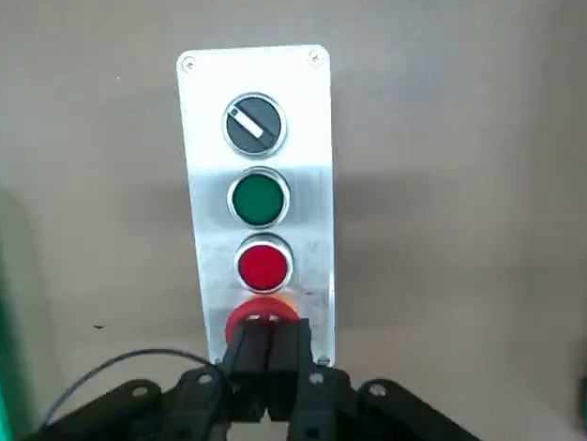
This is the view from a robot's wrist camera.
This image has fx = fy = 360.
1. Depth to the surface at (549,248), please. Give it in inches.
9.9 inches
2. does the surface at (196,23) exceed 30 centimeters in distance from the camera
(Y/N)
N
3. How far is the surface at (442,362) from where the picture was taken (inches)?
10.8 inches
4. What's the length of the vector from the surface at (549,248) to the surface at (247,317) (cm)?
22.1 centimeters
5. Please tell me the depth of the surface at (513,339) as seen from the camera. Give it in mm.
268 millimeters
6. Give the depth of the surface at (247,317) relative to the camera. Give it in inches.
6.5 inches
